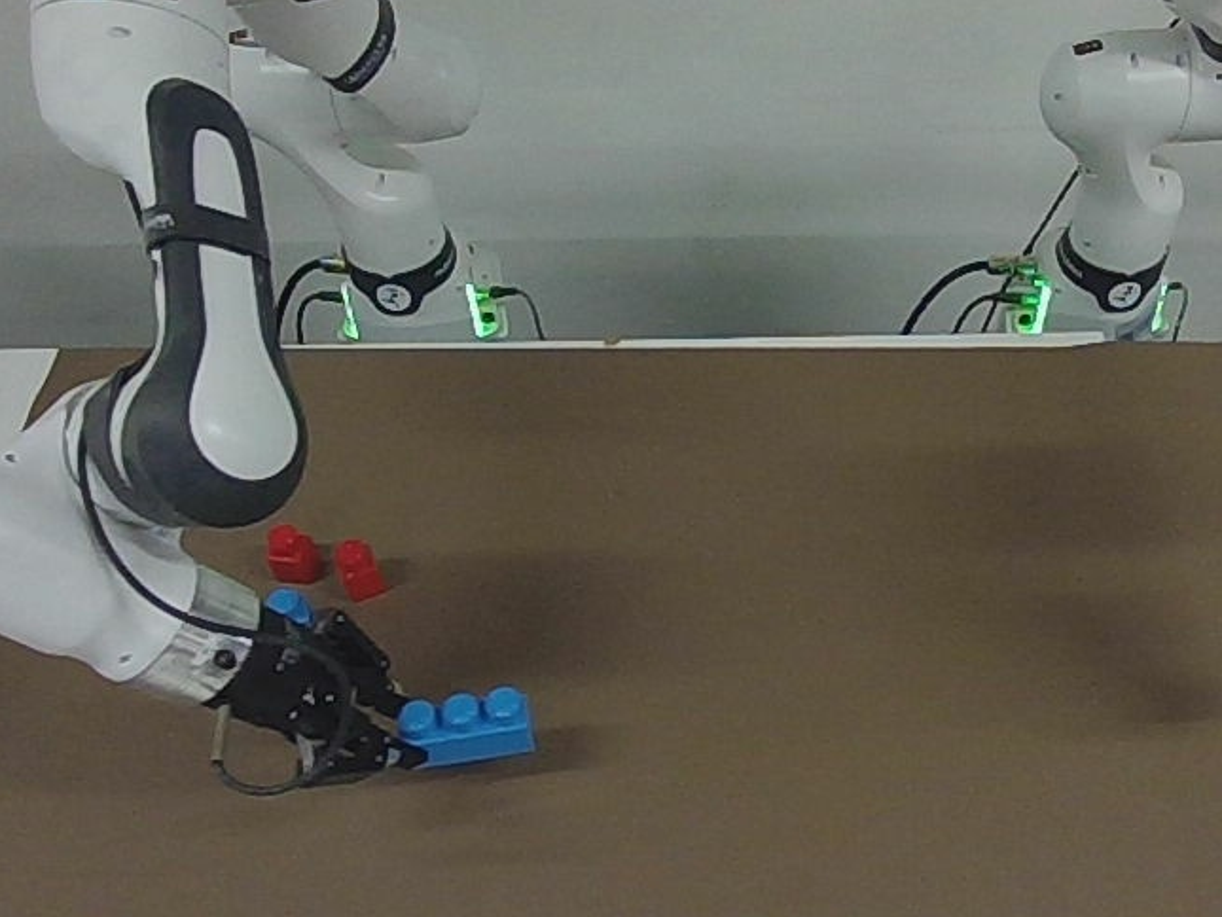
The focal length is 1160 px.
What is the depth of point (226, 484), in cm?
63.8
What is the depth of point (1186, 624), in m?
1.043
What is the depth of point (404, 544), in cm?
108.4
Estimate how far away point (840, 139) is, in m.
1.767
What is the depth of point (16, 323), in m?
1.966
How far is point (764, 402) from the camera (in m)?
1.203
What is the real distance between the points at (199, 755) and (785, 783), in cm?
48.0
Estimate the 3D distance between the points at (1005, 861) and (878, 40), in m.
1.215
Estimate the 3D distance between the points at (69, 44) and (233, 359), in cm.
21.4
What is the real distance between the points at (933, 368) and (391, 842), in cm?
71.5
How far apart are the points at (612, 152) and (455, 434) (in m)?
0.782
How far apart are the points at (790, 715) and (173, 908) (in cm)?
50.1
